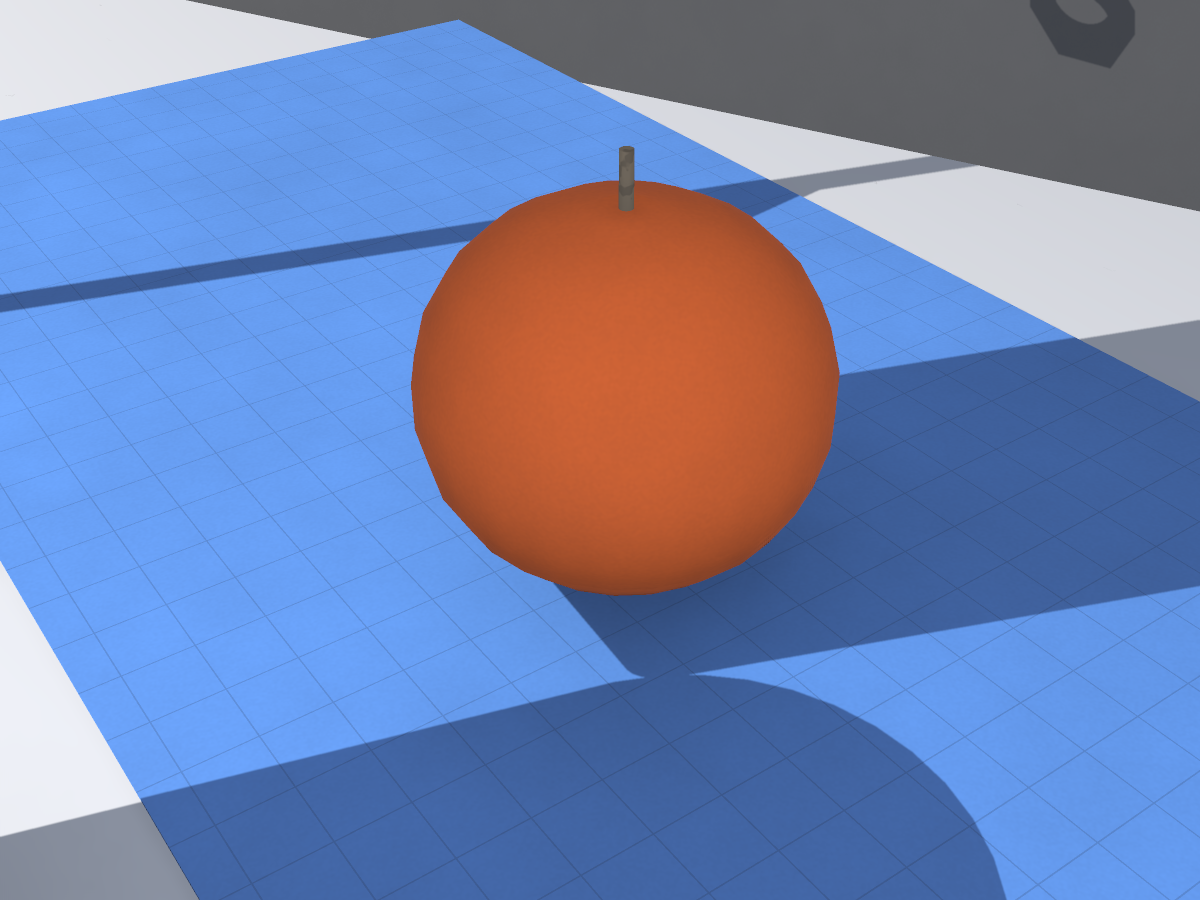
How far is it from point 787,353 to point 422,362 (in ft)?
0.198

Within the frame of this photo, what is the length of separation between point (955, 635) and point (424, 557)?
0.318 ft

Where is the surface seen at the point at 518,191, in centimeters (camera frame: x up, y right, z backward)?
(7.2, -2.3, -40.3)

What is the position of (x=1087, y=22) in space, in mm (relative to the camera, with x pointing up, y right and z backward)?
(190, 217, -647)

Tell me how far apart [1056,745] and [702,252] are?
0.097m

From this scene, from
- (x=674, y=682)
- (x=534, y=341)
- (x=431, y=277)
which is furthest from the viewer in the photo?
(x=431, y=277)

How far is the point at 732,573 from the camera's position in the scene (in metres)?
0.267

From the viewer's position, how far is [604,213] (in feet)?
0.768

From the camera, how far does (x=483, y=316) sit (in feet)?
0.749

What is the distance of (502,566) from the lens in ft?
0.881

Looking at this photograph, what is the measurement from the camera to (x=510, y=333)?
224mm

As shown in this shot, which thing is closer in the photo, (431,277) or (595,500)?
(595,500)

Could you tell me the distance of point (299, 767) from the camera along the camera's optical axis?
8.96 inches

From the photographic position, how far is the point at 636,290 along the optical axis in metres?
0.222

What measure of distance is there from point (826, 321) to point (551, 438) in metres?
0.055

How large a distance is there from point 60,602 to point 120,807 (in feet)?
0.172

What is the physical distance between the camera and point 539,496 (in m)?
0.226

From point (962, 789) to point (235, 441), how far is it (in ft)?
0.533

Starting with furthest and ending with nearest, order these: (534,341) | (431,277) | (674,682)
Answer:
(431,277) → (674,682) → (534,341)

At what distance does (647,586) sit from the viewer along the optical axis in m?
0.241

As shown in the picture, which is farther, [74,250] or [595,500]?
[74,250]

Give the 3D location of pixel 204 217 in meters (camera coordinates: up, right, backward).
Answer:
(0.062, -0.106, -0.390)
